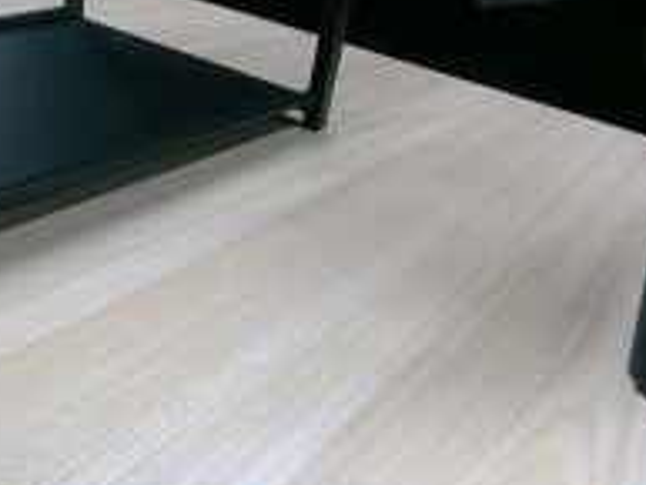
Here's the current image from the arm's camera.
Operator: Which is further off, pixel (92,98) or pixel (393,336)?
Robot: Pixel (92,98) is the more distant one.
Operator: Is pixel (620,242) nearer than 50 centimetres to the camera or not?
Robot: yes
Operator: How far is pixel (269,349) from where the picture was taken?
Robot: About 21 centimetres.
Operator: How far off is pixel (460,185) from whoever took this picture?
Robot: I'd estimate 34 centimetres.
